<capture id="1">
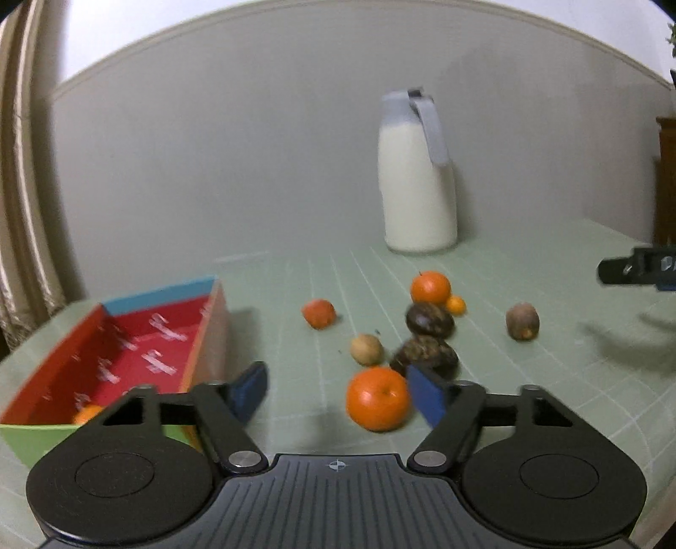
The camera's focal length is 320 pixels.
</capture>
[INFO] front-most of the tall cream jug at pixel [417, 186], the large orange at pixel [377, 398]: the large orange
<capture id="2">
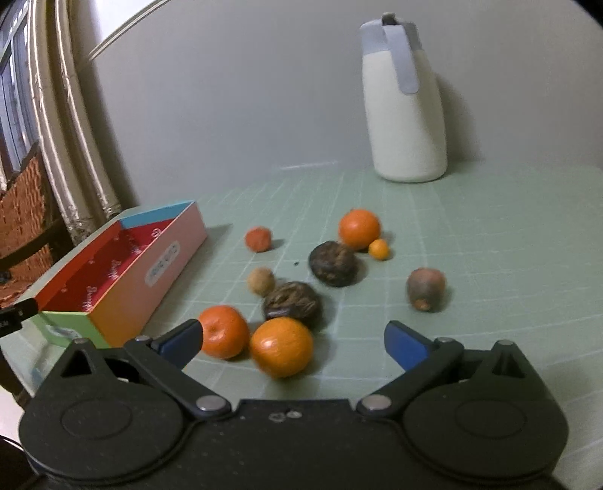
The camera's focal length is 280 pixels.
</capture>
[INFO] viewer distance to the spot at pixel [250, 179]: 641 mm
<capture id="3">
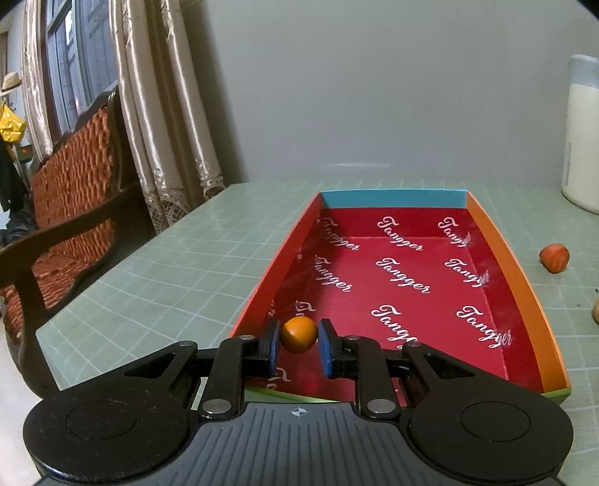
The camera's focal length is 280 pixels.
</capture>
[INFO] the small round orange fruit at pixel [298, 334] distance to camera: 131 mm
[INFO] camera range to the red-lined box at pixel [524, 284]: 128 mm
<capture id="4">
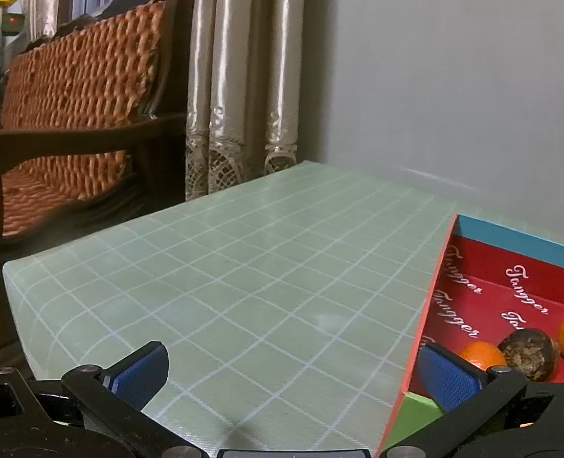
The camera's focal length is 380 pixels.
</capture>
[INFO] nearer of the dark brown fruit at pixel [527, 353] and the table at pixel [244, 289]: the dark brown fruit
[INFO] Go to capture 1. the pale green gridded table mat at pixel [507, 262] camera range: 420 mm
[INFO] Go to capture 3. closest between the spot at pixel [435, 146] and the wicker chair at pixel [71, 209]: the spot at pixel [435, 146]
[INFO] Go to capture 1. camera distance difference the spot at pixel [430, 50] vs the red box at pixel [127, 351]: 174 mm
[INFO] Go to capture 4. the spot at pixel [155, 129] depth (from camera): 713 mm
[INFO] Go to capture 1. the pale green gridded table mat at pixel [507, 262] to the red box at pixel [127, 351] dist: 529 mm
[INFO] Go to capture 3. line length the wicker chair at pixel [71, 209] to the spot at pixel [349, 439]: 1276 mm
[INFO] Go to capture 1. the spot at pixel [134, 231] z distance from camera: 575 mm
